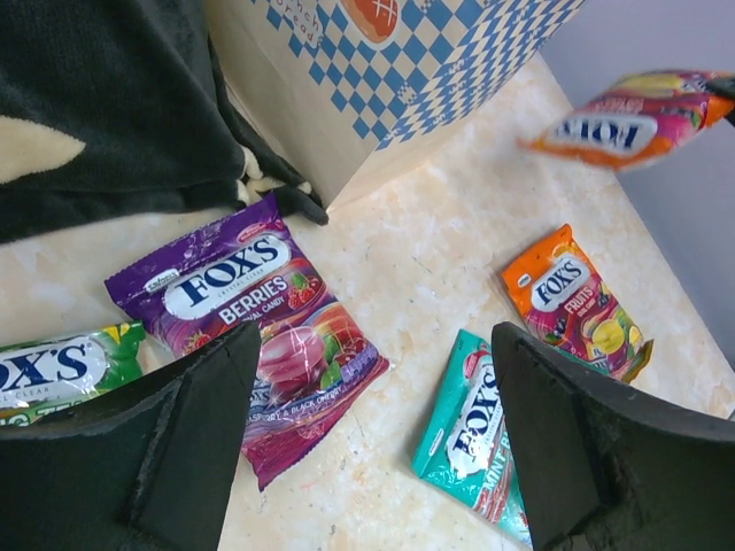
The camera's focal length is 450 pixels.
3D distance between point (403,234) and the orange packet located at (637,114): 8.5 in
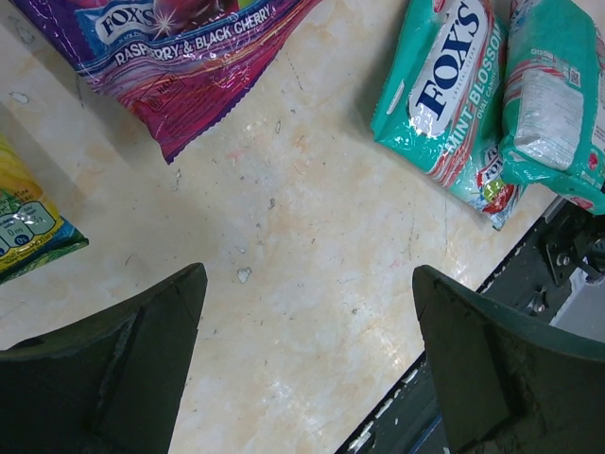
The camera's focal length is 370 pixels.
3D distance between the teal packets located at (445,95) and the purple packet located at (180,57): 6.4 in
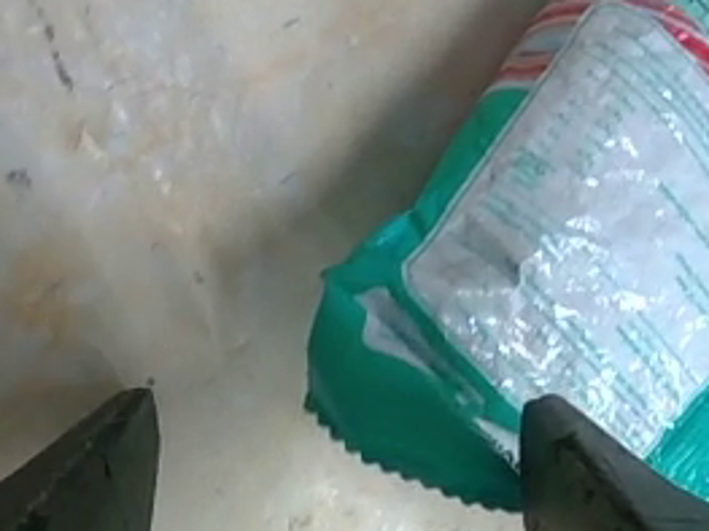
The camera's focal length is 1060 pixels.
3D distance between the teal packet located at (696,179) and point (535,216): 1.2 in
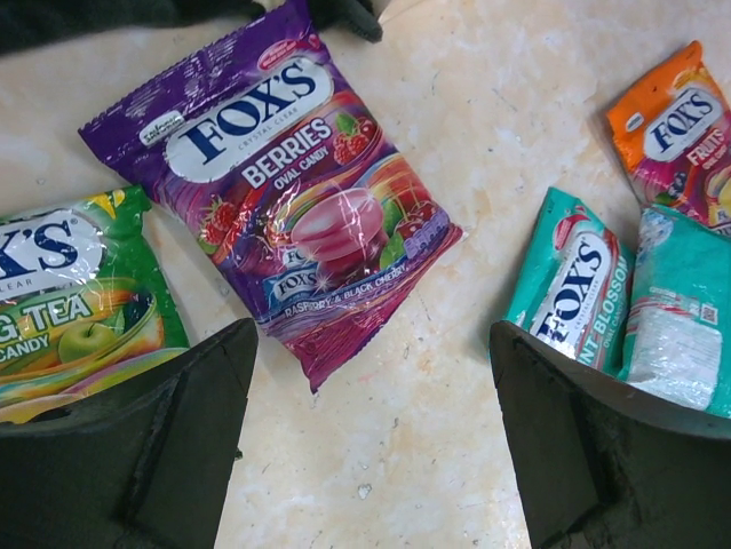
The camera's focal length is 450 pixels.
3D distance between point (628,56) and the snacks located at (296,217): 12.2 in
